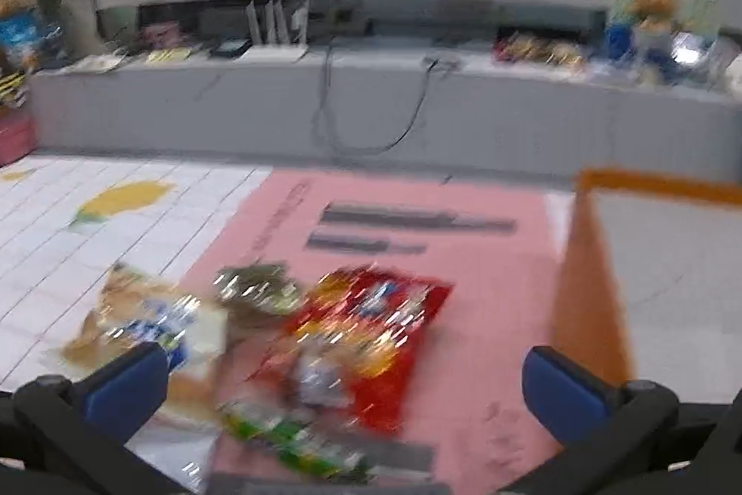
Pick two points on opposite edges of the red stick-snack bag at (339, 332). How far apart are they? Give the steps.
Actual size ≈ 7.9 cm
Edge pixels: (294, 315), (415, 361)
Size in pixels = √((415 − 294)² + (361 − 315)²) = 129 px
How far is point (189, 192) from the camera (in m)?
0.56
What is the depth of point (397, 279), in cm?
36.6
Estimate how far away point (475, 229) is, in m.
0.48
